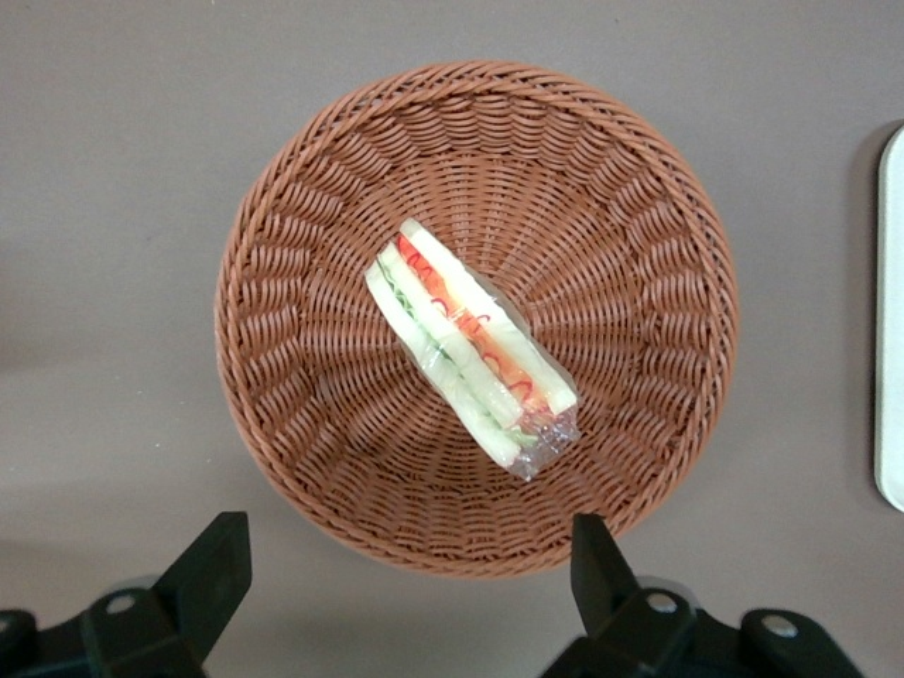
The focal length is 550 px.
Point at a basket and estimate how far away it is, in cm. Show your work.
Location: (325, 212)
Edge pixels: (215, 319), (736, 319)
Size in pixels = 736 - 215 = 521 px
True size: about 28.8 cm
Depth = focal length * true size / size in pixels = 550 * 28.8 / 521 = 30.4 cm
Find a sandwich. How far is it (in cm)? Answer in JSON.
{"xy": [465, 346], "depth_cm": 26.5}
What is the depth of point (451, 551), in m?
0.336
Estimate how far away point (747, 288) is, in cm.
35.4
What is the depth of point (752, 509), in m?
0.381
